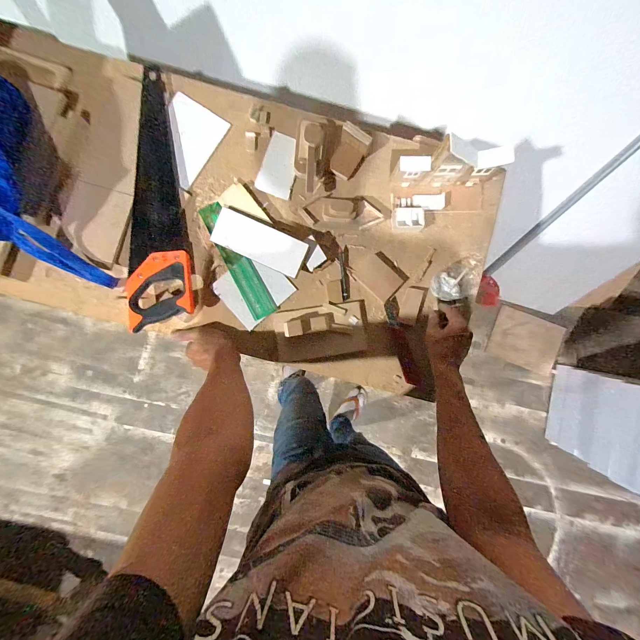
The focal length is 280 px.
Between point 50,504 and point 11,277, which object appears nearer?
point 11,277

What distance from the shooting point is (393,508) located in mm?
348

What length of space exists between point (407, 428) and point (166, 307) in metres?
1.24

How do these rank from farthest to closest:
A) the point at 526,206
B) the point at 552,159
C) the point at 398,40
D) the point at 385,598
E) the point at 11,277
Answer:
the point at 526,206, the point at 552,159, the point at 398,40, the point at 11,277, the point at 385,598

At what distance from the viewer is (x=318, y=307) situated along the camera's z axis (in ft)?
1.82

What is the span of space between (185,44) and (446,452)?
118.3cm

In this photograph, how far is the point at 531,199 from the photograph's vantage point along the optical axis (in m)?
0.96

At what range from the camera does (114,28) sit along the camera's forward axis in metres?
0.75

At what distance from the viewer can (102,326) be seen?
1.26 m

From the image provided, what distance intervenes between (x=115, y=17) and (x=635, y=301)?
7.824 ft

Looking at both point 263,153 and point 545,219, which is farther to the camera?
point 545,219

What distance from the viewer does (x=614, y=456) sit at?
3.381 feet

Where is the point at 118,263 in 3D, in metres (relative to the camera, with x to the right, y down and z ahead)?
(-0.378, -0.107, 0.517)

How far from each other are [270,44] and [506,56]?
63.4cm

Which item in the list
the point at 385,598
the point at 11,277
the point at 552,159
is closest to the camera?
the point at 385,598

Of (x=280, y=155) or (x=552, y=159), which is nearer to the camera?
(x=280, y=155)

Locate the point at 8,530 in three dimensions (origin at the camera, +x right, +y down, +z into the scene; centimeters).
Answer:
(-145.2, 98.2, 128.2)

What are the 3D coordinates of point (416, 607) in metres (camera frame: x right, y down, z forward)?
(0.068, 0.202, 0.194)

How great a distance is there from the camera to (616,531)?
1330 mm

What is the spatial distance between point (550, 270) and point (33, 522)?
2.79m

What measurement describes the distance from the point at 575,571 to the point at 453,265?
1827 mm

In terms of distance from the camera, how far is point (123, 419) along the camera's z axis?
1.23m

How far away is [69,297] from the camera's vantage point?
0.55m
